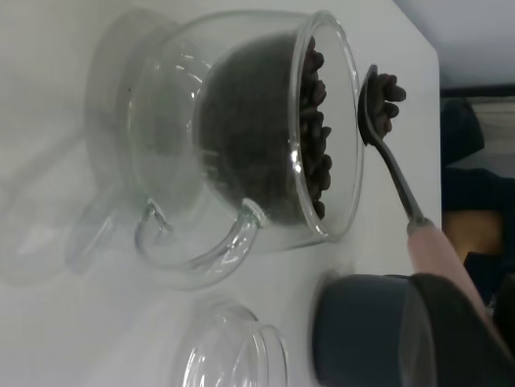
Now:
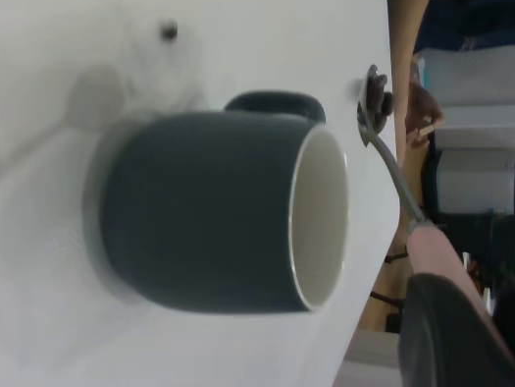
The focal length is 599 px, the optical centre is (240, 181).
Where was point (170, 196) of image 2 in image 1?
[367, 316]
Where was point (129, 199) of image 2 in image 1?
[338, 316]
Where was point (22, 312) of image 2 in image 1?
[280, 366]
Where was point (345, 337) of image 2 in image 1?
out of view
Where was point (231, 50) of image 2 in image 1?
[366, 252]
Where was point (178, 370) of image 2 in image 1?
out of view
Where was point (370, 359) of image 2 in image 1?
out of view
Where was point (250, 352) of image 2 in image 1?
out of view
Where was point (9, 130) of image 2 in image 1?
[291, 261]
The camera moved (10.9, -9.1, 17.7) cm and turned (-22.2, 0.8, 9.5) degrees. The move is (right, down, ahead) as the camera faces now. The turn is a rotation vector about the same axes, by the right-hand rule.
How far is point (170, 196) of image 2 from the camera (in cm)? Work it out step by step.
In image 1: (367, 316)
Lens distortion: small
Corrected for the turn = (367, 316) rotated by (22.2, -0.8, -9.5) degrees = (359, 60)
Disparity in x = 359 − 170 = 189 px
Pixels from centre = 359 − 240 = 119 px
Depth = (focal length × move right − pixels from centre × move ahead) ÷ disparity = (599 × 10.9 − 119 × 17.7) ÷ 189 = (6529.1 − 2106.3) ÷ 189 = 4422.8 ÷ 189 = 23.4 cm
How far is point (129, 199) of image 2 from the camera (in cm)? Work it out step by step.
In image 1: (338, 316)
Lens distortion: small
Corrected for the turn = (338, 316) rotated by (22.2, -0.8, -9.5) degrees = (330, 64)
Disparity in x = 330 − 129 = 201 px
Pixels from centre = 330 − 240 = 90 px
Depth = (focal length × move right − pixels from centre × move ahead) ÷ disparity = (599 × 10.9 − 90 × 17.7) ÷ 201 = (6529.1 − 1593) ÷ 201 = 4936.1 ÷ 201 = 24.6 cm
